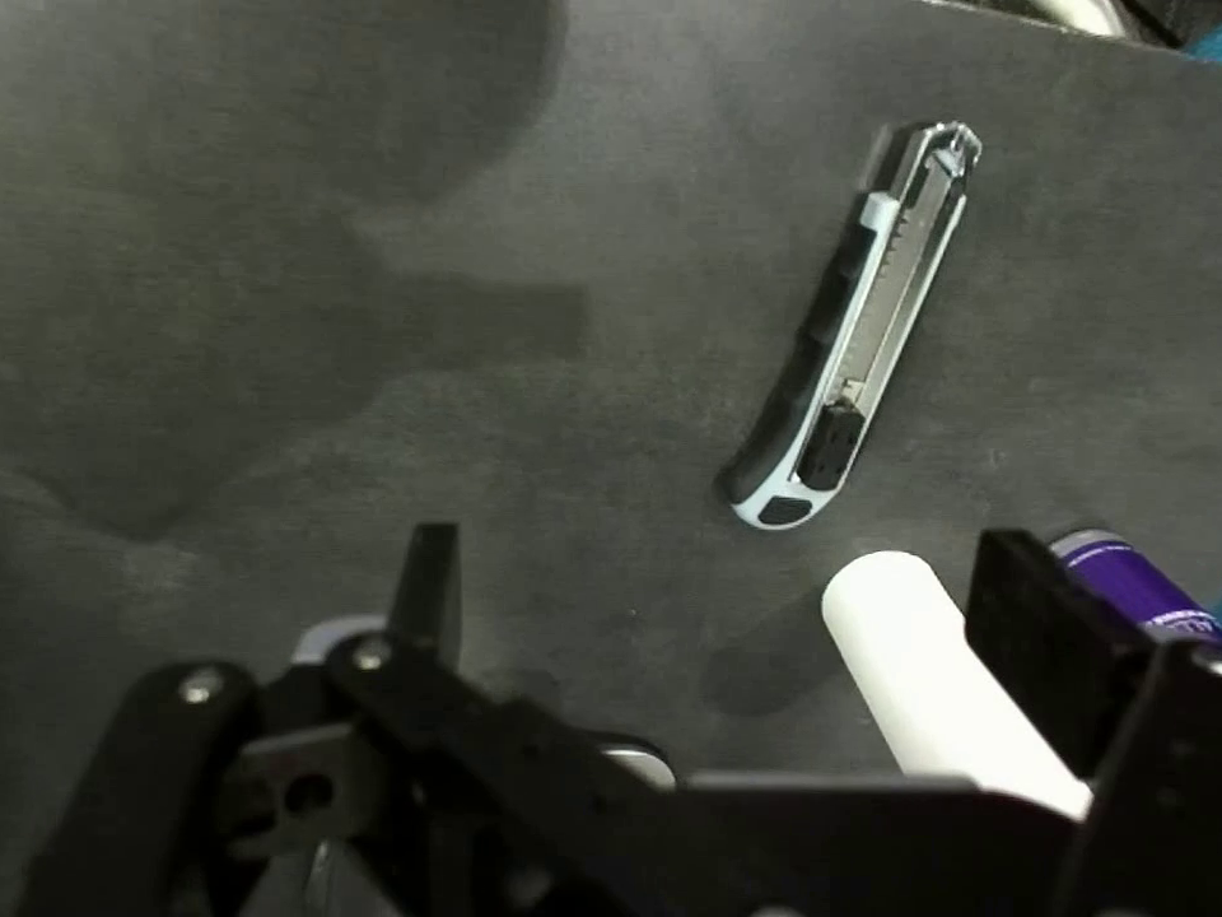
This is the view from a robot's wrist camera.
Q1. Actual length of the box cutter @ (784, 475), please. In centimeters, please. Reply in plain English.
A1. At its longest, the box cutter @ (784, 475) measures roughly 16.0 centimeters.

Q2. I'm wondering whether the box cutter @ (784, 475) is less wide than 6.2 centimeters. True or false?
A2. true

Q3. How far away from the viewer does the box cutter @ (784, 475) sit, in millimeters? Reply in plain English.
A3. The box cutter @ (784, 475) is at a depth of 366 millimeters.

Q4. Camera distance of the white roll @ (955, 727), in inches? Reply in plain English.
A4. The white roll @ (955, 727) appears at a camera distance of 13.1 inches.

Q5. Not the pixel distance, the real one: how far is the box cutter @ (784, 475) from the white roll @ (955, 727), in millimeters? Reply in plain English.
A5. The distance separating the box cutter @ (784, 475) and the white roll @ (955, 727) is roughly 109 millimeters.

